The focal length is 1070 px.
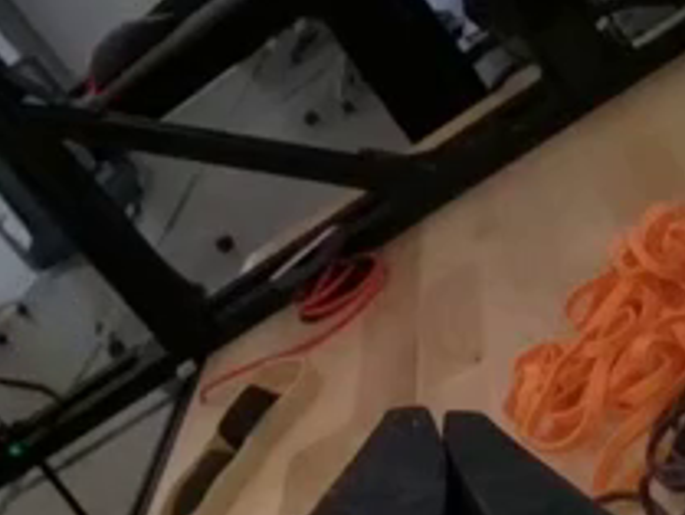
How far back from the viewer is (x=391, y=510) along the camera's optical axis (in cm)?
7.8

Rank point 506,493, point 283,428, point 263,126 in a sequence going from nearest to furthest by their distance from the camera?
point 506,493
point 283,428
point 263,126

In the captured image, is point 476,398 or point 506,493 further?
point 476,398

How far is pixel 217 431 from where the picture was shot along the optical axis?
2.127 feet

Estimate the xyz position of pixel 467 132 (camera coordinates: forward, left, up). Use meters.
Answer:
(0.805, -0.094, 0.094)

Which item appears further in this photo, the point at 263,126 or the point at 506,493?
the point at 263,126

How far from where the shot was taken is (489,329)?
0.566m

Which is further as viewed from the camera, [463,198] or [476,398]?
[463,198]

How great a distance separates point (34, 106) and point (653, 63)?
441 mm

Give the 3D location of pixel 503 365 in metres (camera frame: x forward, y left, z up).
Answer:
(0.523, -0.079, -0.053)

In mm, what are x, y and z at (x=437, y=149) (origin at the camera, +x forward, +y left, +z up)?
(782, -70, 79)

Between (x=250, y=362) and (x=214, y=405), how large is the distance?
0.136 ft

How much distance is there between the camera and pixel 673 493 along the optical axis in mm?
369

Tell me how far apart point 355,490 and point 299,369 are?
59.8 cm

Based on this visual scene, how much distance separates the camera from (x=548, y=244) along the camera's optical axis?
602 mm

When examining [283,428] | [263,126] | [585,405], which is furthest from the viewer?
[263,126]

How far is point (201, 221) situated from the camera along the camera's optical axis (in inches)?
36.13

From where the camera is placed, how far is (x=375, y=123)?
1187mm

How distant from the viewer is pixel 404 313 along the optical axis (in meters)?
0.655

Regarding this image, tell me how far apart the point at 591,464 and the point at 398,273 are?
31.5 centimetres

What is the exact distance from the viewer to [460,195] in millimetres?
766

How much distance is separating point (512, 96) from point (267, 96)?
1.380ft

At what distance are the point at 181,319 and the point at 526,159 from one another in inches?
11.73
